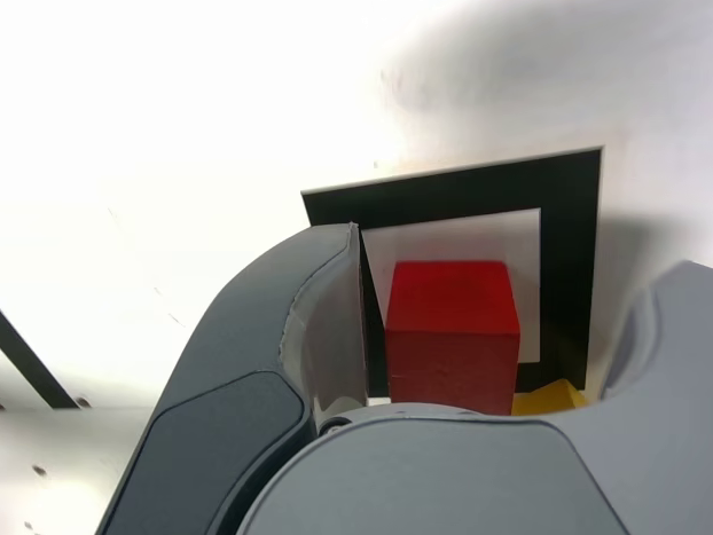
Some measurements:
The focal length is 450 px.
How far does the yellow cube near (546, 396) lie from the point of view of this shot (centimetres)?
approx. 19.0 centimetres
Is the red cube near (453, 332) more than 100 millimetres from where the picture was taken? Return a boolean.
true
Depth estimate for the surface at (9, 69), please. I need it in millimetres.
approx. 149 millimetres
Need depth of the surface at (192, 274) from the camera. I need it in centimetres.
approx. 18.7 centimetres
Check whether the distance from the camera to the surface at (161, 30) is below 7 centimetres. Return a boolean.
false
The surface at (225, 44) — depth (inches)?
approx. 5.3 inches
